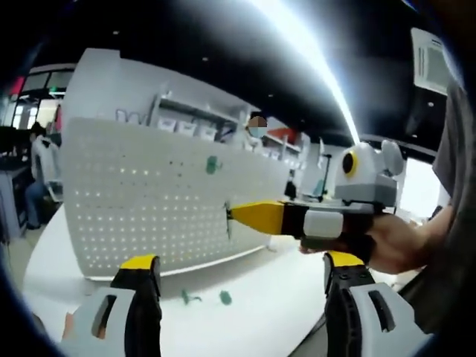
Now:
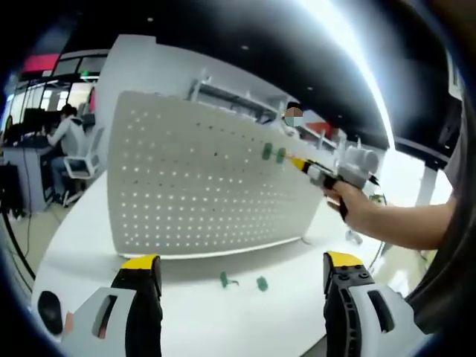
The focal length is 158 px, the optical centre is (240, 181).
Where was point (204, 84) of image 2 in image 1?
[165, 99]
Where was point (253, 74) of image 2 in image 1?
[214, 85]
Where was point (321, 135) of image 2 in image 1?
[284, 141]
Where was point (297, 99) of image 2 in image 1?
[258, 107]
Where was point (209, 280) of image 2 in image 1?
[170, 298]
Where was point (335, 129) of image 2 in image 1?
[298, 134]
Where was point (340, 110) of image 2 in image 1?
[302, 114]
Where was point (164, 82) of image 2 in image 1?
[127, 99]
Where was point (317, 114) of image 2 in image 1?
[279, 120]
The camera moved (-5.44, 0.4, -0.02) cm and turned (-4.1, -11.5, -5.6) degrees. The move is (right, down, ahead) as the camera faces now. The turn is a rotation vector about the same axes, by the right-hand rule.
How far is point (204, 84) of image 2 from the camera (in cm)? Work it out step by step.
Match in image 1: (165, 99)
Lens distortion: too large to triangulate
Depth by eye ≈ 189.3 cm
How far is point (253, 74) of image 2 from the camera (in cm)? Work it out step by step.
Match in image 1: (214, 85)
Lens distortion: too large to triangulate
Depth by eye ≈ 268.5 cm
